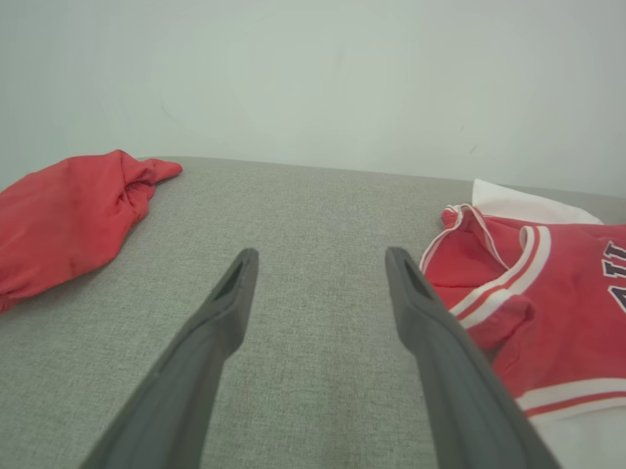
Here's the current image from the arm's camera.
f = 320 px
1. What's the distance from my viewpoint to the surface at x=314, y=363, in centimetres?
19.8 cm
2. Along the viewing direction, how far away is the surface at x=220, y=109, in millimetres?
589 mm
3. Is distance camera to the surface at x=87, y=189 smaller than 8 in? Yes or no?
no
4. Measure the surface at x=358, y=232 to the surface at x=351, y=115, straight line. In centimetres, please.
34.8 cm
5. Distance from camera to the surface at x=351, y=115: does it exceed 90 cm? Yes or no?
no
